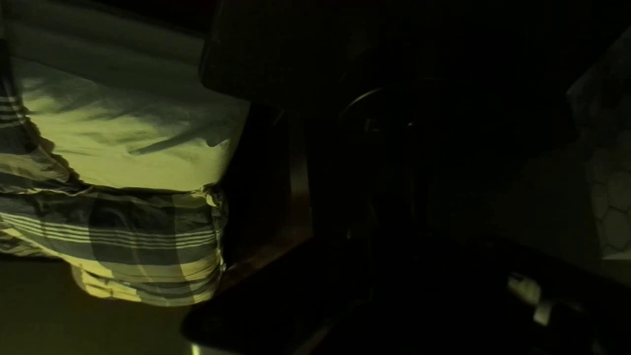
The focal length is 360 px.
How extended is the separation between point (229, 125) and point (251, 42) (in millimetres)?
299

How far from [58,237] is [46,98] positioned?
0.39 meters

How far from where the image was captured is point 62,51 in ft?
1.36

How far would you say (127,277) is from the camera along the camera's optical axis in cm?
82.6

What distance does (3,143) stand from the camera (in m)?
0.45

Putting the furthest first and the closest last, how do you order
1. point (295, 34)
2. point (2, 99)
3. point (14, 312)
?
point (14, 312), point (2, 99), point (295, 34)

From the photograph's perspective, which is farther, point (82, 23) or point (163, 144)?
point (163, 144)

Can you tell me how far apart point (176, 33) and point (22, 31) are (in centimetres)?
15.9

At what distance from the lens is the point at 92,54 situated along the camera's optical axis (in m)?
0.43

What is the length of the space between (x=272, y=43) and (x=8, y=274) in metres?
1.46

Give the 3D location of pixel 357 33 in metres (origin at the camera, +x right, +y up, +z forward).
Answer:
(0.025, 0.093, 0.230)

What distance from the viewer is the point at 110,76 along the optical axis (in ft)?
1.43

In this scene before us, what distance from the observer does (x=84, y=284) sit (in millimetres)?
1040

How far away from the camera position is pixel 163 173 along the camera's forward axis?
0.60 metres

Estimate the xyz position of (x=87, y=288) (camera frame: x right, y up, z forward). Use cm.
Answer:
(-67.6, -32.0, 105.8)

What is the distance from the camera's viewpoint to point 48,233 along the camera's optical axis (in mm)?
686

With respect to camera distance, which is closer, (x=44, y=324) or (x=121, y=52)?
(x=121, y=52)

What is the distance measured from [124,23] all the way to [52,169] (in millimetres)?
276

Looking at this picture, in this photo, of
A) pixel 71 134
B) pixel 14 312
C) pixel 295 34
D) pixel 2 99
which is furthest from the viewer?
pixel 14 312

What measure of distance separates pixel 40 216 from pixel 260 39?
65.9 centimetres

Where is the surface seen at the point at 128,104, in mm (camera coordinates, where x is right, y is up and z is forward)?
(-234, 92, 447)

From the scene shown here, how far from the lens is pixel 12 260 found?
47.98 inches

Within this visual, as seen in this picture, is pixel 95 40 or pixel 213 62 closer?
pixel 213 62
